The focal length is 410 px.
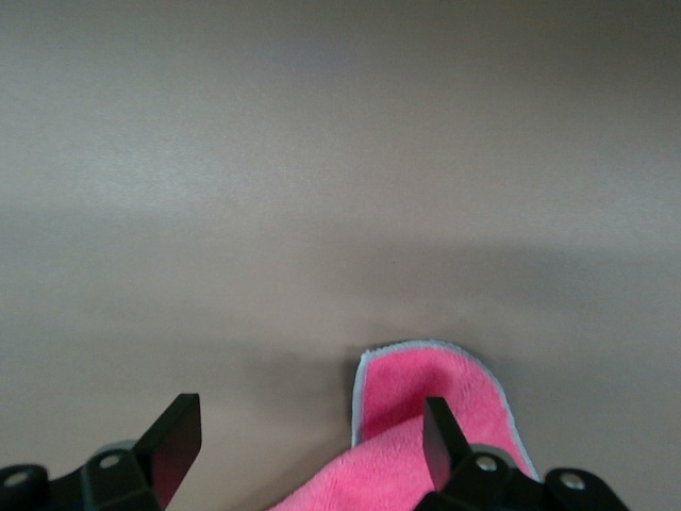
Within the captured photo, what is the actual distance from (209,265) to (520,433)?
0.199 meters

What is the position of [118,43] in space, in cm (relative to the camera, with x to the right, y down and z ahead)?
(-11.8, -11.3, 21.5)

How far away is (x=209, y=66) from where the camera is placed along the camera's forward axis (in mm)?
214

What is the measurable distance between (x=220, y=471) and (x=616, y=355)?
23.3cm

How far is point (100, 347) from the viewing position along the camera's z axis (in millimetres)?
233

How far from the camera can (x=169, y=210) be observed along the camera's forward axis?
0.223m

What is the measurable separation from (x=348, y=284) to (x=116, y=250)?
130 mm

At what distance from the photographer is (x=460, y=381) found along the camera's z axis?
0.711 ft

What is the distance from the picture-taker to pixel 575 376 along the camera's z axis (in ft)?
0.743

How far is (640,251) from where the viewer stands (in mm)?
218

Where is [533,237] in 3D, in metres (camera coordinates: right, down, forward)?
(0.102, -0.010, 0.219)

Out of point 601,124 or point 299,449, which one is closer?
point 601,124

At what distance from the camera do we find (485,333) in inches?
8.88

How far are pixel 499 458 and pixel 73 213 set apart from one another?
0.774 feet

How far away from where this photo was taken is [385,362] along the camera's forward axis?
0.737ft

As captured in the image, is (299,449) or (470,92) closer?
(470,92)

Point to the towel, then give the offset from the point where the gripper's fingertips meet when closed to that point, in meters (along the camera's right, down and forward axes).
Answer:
(402, 385), offset (0.043, 0.011, 0.062)
